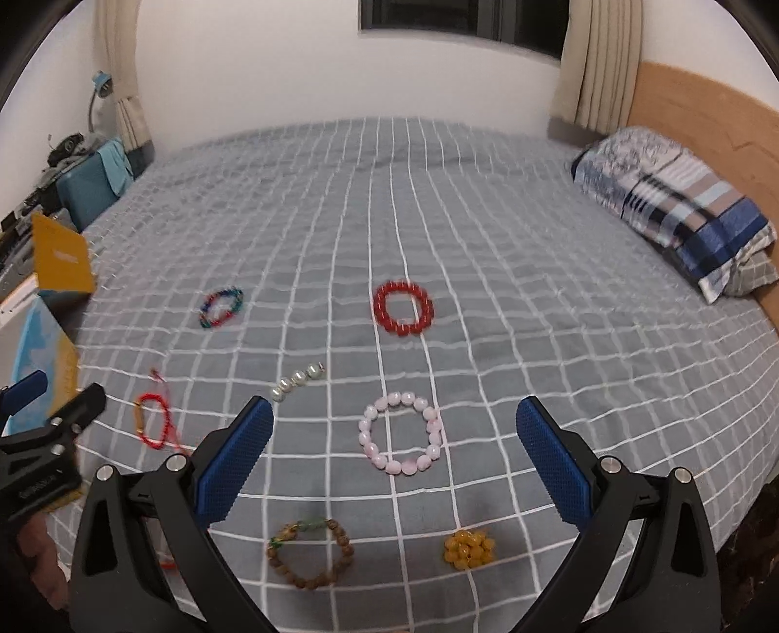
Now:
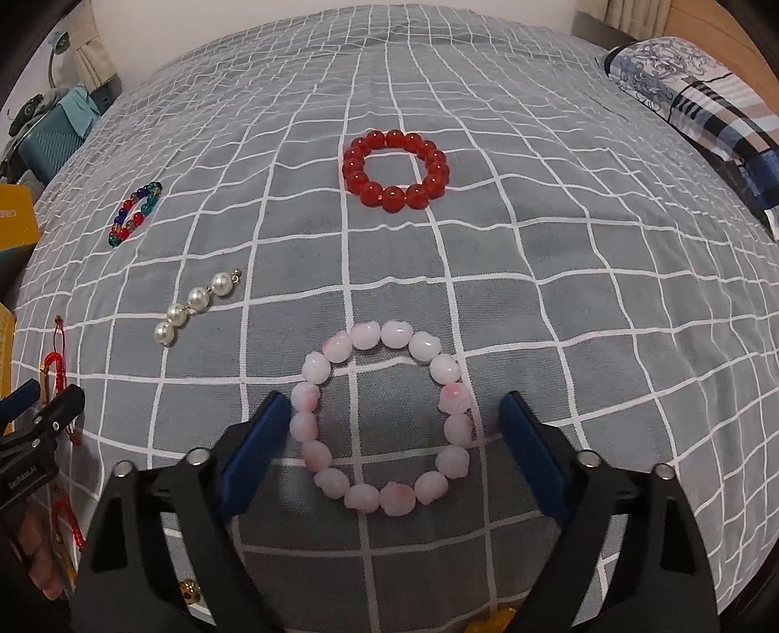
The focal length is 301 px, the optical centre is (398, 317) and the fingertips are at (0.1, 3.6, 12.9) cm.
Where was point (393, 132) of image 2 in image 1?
[402, 282]
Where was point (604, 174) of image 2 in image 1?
[536, 298]
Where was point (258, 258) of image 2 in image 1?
[332, 359]
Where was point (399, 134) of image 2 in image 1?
[406, 285]
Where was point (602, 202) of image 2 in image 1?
[527, 322]
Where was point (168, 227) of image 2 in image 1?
[262, 330]
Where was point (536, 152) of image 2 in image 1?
[490, 291]
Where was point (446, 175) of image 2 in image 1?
[432, 315]
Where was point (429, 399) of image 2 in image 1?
[423, 428]
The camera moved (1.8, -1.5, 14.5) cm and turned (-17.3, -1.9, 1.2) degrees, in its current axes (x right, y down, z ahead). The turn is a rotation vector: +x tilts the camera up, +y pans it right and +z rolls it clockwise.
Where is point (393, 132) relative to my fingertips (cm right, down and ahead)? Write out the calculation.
Match in image 1: (402, 282)
Lens distortion: too large to triangulate
Depth by eye: about 18.6 cm
Right of the camera: about -0.3 cm
Down from the camera: about -13.3 cm
From the fingertips = (right, down, depth) - fingertips = (-0.3, -13.3, 18.6) - (0.1, 3.6, 12.9) = (-0.4, -16.9, 5.7) cm
Is that point where the fingertips would close? no
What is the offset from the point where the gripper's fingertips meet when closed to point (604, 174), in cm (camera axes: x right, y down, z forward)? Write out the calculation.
Match in image 1: (536, 298)
Lens distortion: too large to triangulate
Depth by eye: about 18.0 cm
Right of the camera: about 16.7 cm
Down from the camera: about -11.6 cm
From the fingertips = (right, down, depth) - fingertips = (16.7, -11.6, 18.0) - (0.1, 3.6, 12.9) = (16.6, -15.2, 5.1) cm
Is that point where the fingertips would close? no
